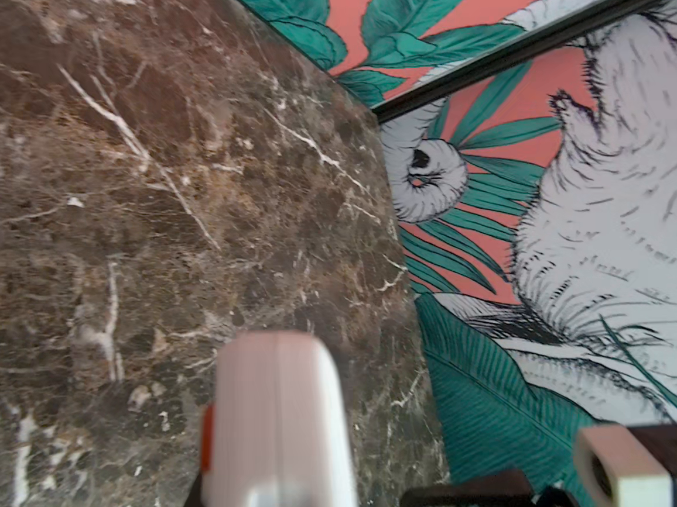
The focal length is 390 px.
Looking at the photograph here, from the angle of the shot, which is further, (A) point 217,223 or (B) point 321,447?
(A) point 217,223

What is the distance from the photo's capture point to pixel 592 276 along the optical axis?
2.436 ft

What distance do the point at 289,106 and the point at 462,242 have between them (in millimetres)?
469

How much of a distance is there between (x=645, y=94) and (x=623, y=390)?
43.6 centimetres

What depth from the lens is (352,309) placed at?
545 millimetres

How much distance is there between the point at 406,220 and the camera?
2.873 feet

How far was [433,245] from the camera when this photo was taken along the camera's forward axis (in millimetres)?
851

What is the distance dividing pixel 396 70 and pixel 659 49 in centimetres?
38.8

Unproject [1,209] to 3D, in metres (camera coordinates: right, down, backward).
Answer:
(-0.179, -0.022, -0.180)

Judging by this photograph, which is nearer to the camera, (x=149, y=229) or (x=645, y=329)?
(x=149, y=229)

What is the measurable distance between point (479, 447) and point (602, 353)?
0.26m

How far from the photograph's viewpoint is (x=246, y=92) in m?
0.42

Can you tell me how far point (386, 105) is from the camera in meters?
0.88

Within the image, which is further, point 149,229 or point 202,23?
point 202,23

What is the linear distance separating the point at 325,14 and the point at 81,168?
460 millimetres

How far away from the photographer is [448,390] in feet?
2.71

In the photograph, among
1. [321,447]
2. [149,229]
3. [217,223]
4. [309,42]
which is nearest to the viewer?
[321,447]

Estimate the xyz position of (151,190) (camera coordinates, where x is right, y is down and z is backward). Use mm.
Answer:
(-141, -44, -274)

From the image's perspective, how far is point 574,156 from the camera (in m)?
0.76

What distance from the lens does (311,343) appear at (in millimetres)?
75

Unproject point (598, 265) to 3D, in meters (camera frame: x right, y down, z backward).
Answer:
(0.411, 0.018, -0.739)

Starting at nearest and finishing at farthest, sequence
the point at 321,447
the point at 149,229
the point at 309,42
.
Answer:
the point at 321,447, the point at 149,229, the point at 309,42

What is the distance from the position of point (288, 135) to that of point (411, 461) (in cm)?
47.1
